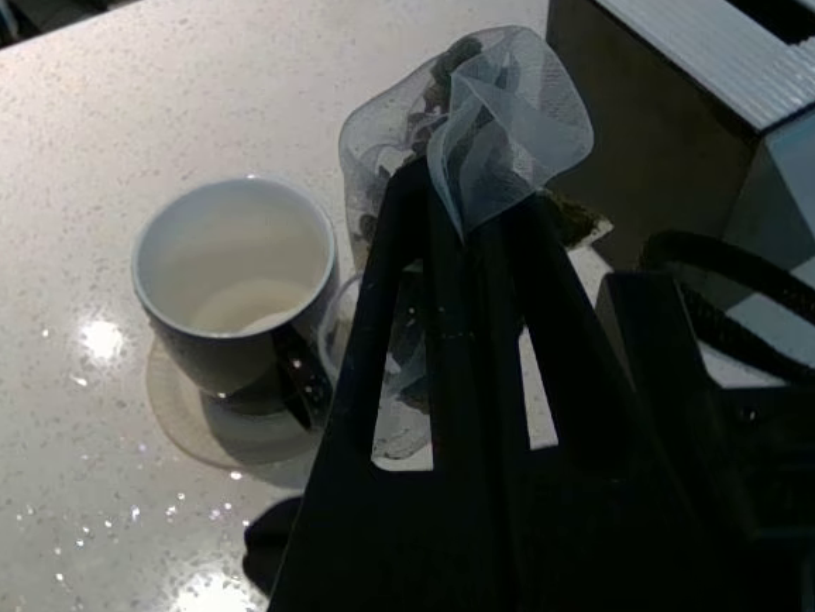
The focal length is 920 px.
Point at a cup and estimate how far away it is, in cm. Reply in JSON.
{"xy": [237, 260], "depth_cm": 43.5}
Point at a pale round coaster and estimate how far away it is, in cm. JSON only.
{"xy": [230, 439], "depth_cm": 45.0}
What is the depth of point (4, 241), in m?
0.535
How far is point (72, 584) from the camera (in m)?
0.410
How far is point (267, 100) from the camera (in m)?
0.602
